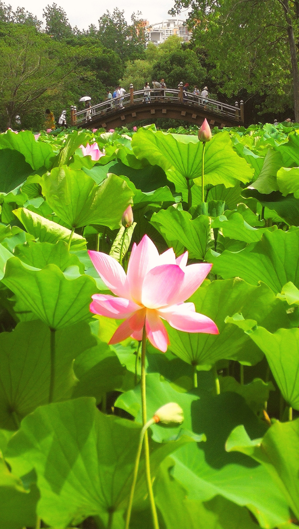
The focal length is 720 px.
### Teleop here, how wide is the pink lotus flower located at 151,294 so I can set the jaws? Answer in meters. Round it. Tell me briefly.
Just about 0.2 metres.

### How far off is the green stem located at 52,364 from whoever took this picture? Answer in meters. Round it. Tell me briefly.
Looks like 1.4 metres.

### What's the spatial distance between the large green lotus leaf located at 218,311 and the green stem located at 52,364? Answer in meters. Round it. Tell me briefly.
Best guess: 0.3 metres.

